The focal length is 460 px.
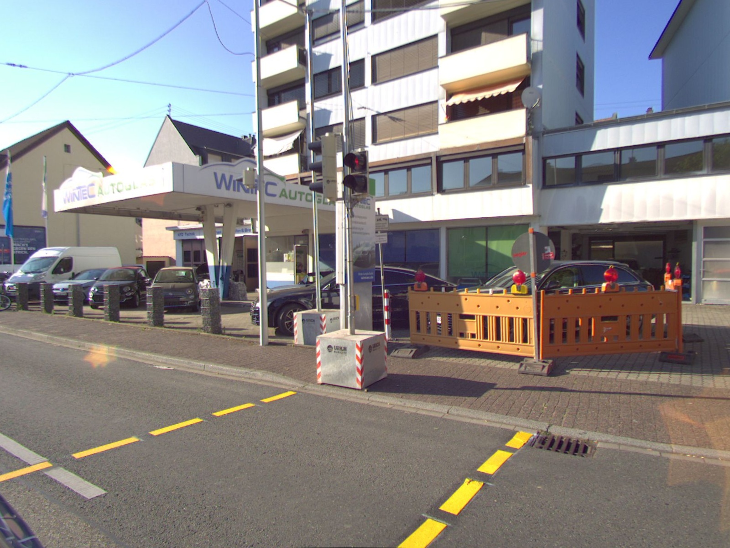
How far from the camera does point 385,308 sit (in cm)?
863

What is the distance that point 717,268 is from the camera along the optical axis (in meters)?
14.5

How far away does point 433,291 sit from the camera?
301 inches

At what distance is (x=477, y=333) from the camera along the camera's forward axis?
727 centimetres

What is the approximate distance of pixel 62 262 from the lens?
65.2 feet

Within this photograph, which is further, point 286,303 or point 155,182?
point 155,182

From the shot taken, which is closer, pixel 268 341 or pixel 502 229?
pixel 268 341

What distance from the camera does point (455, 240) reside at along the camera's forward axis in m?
18.8

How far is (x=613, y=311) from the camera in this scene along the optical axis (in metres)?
6.76

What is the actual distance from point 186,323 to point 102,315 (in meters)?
4.47

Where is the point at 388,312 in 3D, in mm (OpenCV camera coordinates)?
(451, 724, 8916)

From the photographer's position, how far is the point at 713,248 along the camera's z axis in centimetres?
1457

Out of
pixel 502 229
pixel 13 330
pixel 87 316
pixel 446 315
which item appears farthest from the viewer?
pixel 502 229

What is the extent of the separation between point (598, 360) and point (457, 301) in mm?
2258

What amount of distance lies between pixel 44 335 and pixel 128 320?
2.69 m

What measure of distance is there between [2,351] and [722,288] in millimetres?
19135

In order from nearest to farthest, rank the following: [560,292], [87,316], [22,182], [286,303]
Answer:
[560,292]
[286,303]
[87,316]
[22,182]

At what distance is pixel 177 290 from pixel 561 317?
40.3ft

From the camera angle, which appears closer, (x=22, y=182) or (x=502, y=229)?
(x=502, y=229)

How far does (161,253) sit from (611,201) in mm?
46901

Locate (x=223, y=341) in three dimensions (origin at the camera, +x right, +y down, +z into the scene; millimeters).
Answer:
(-2886, 1333, 9227)

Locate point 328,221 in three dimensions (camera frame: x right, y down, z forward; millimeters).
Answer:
(-1747, -2429, 21607)

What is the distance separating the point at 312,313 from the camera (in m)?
8.68
